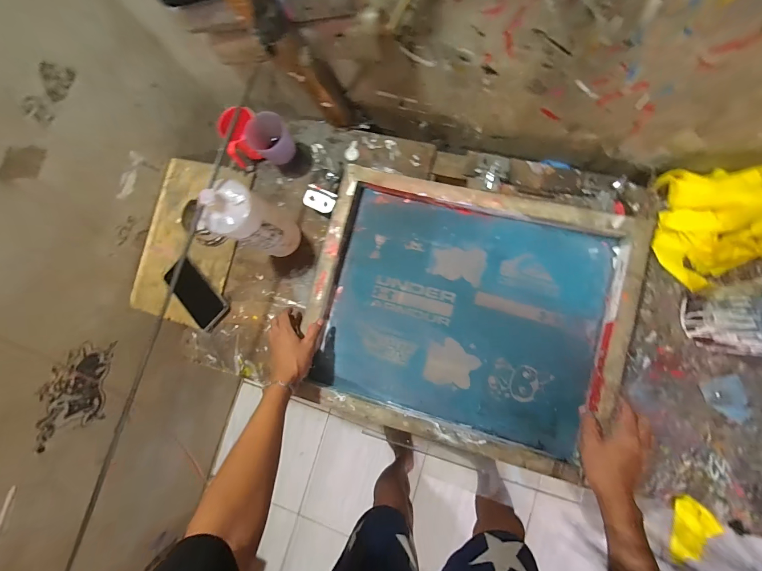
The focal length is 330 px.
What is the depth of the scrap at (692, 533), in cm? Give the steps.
Edges: (686, 494), (686, 562)
Actual size: about 11.0 cm
Size in the image = 562 - 494 = 68 px
Depth = focal length * actual size / size in the image = 330 * 11.0 / 68 = 53.4 cm
